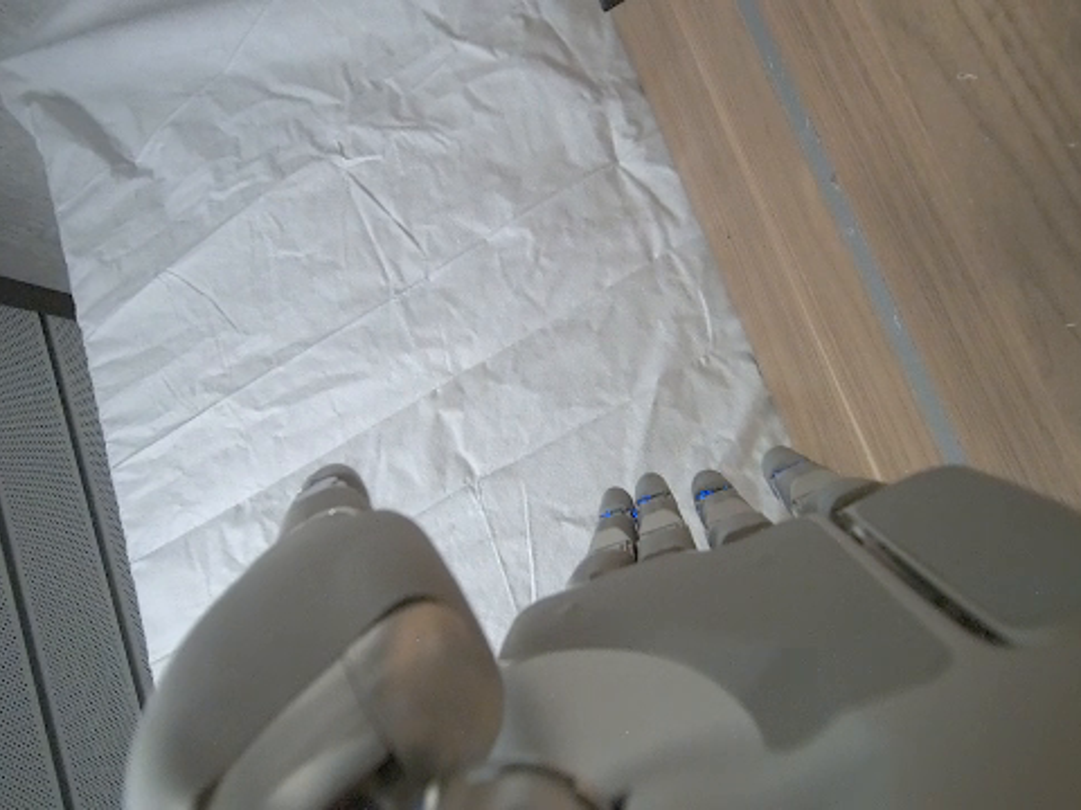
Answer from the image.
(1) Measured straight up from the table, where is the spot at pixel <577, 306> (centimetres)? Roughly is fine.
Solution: It's 15 cm up.
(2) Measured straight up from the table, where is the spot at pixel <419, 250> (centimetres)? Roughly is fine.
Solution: Its height is 30 cm.
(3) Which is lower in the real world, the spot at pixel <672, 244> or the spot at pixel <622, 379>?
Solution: The spot at pixel <672, 244> is lower.
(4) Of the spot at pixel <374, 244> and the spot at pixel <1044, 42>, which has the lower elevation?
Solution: The spot at pixel <1044, 42> is lower.
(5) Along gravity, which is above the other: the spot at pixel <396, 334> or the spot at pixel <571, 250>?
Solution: The spot at pixel <396, 334> is higher.
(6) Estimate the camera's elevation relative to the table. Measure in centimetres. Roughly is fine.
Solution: The camera is at 14 cm.
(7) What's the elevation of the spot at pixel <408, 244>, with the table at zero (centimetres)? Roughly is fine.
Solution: It's 31 cm up.
